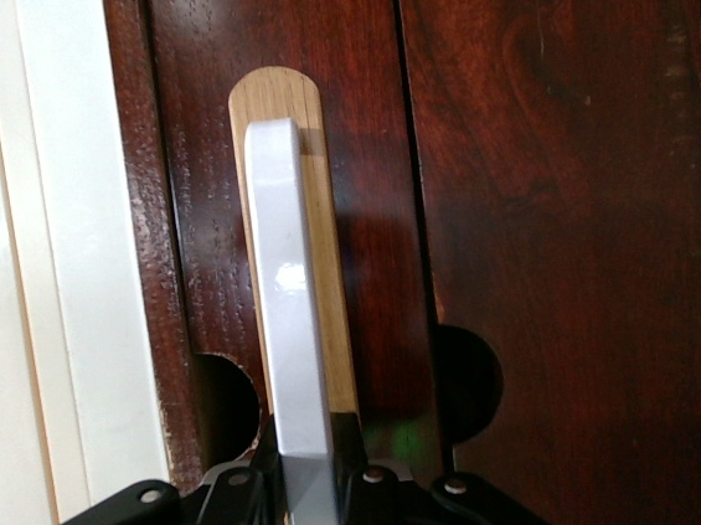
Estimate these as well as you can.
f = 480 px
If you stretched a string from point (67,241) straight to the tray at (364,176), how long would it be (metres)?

I don't see the tray anywhere in the frame.

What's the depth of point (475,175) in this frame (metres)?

Point (475,175) sits about 0.153 m away.

